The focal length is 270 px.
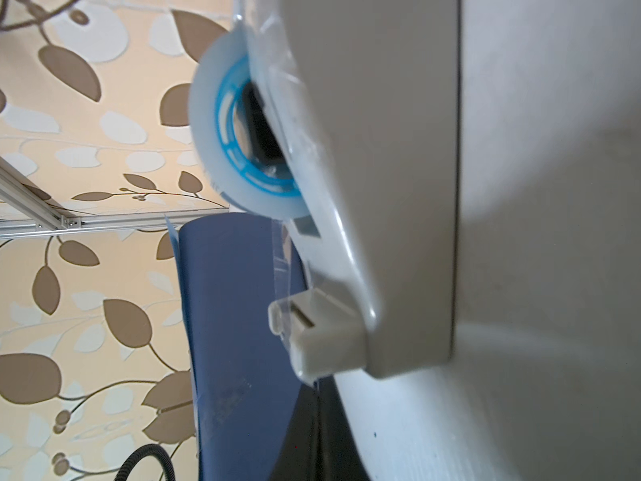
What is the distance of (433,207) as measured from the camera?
0.069m

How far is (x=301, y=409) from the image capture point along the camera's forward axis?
76 millimetres

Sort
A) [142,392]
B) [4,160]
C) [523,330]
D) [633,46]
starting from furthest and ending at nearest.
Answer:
1. [142,392]
2. [4,160]
3. [523,330]
4. [633,46]

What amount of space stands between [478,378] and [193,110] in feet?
0.325

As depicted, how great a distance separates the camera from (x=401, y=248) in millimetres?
68

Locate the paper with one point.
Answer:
(233,312)

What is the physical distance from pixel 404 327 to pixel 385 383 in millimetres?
57

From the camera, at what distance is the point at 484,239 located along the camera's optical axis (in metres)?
0.067

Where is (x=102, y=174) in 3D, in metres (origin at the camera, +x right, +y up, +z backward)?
(-0.461, 0.130, -0.563)

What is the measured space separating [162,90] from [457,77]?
1.538 feet

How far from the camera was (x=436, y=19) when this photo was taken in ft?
0.205

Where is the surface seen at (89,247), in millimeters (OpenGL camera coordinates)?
(-625, -18, -723)

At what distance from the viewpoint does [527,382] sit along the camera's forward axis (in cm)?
6.2

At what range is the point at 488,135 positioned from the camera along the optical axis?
0.063 meters

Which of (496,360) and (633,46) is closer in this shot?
(633,46)

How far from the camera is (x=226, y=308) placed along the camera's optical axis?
16.7 centimetres

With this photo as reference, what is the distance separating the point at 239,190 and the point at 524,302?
72 mm

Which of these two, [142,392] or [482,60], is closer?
[482,60]
